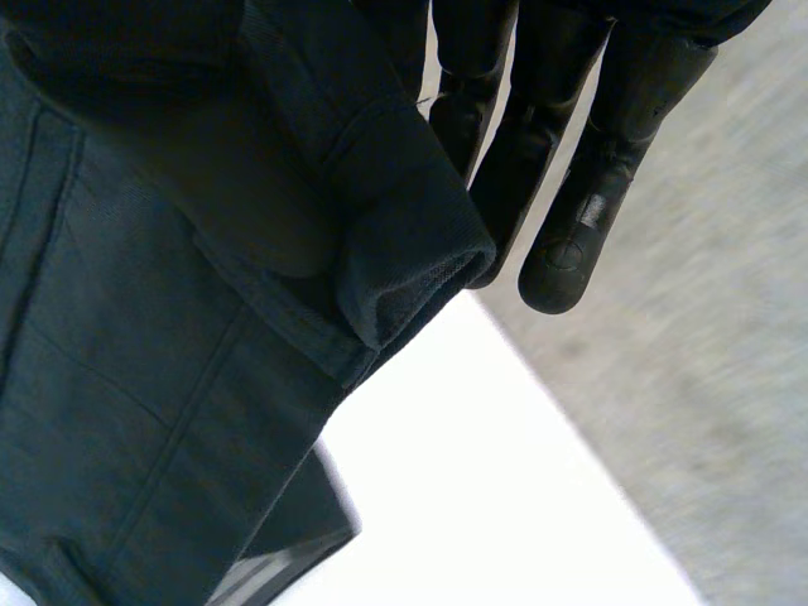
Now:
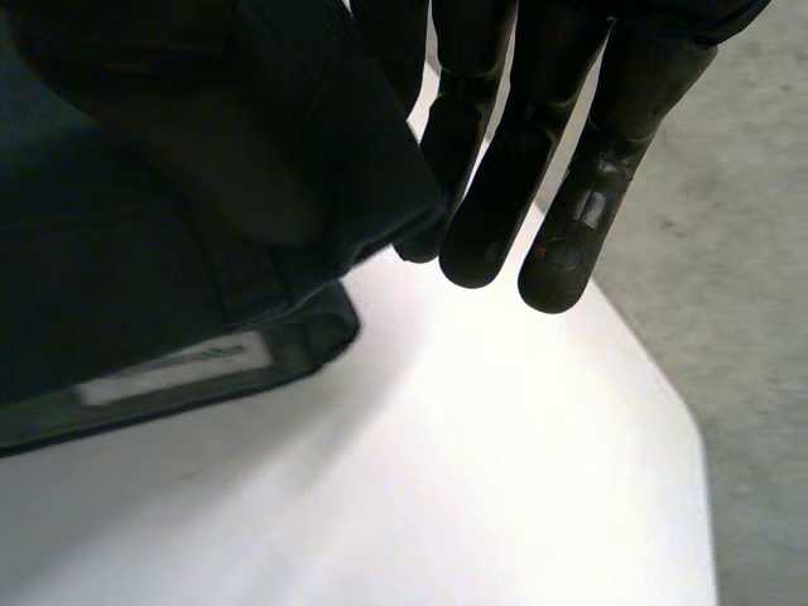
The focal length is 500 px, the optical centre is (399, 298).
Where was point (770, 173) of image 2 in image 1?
[794, 431]
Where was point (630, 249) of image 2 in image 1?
[667, 484]
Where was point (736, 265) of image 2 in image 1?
[776, 515]
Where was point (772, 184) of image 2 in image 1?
[797, 441]
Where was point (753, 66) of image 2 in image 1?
[760, 336]
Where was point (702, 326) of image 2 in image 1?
[751, 574]
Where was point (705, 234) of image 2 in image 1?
[739, 479]
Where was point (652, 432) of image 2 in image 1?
out of view
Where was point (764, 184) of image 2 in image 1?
[790, 440]
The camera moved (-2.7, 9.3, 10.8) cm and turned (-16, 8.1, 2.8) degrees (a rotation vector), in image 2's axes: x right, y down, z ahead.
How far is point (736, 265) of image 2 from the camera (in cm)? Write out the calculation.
In image 1: (776, 515)
Lens distortion: small
With the camera's turn undone = (776, 515) rotated by (16, -8.1, -2.8) degrees = (660, 338)
Shift in x = 660 - 736 = -76 px
Pixels from centre = 660 - 399 = 261 px
Depth = (focal length × move right - pixels from centre × move ahead) / shift = (500 × (-2.7) - 261 × 10.8) / (-76) = (-1350 - 2818.8) / (-76) = -4168.8 / (-76) = 54.9 cm
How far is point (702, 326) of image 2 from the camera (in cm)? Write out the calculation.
In image 1: (751, 574)
Lens distortion: small
With the camera's turn undone = (751, 574) rotated by (16, -8.1, -2.8) degrees = (635, 386)
Shift in x = 635 - 702 = -67 px
Pixels from centre = 635 - 399 = 236 px
Depth = (focal length × move right - pixels from centre × move ahead) / shift = (500 × (-2.7) - 236 × 10.8) / (-67) = (-1350 - 2548.8) / (-67) = -3898.8 / (-67) = 58.2 cm
